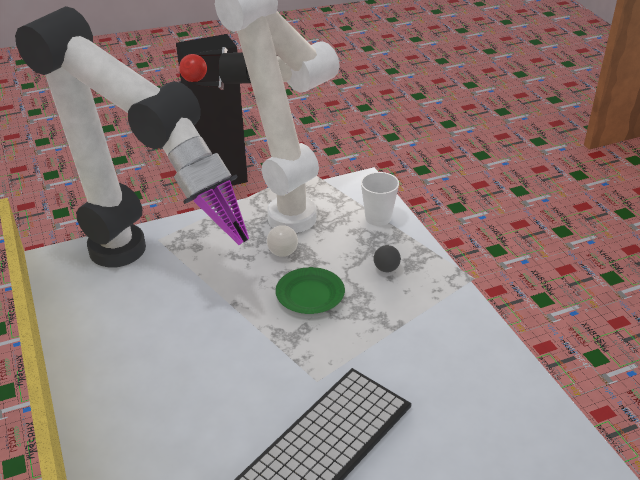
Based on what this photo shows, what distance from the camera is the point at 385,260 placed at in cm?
162.2

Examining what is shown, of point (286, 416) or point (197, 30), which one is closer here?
point (286, 416)

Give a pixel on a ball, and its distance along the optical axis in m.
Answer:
(387, 258), 1.622 m

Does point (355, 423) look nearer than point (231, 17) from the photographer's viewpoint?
Yes

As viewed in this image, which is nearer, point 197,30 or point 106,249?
point 106,249

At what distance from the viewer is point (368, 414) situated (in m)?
1.35

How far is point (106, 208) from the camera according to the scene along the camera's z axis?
1611mm

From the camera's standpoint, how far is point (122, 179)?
3334 mm

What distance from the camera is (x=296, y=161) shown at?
5.521ft

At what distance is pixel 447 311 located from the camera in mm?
1566

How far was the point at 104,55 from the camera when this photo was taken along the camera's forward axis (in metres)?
1.44

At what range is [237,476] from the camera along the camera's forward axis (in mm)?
1258

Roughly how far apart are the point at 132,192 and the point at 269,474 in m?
0.69

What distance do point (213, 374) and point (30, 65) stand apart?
25.74 inches

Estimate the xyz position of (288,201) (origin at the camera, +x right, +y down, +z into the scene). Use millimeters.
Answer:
(-69, -84, 1735)

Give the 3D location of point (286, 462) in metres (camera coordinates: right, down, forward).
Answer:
(-0.054, 0.358, 1.275)

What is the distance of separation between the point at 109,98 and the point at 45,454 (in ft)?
2.12

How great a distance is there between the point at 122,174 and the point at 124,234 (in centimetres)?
176.6
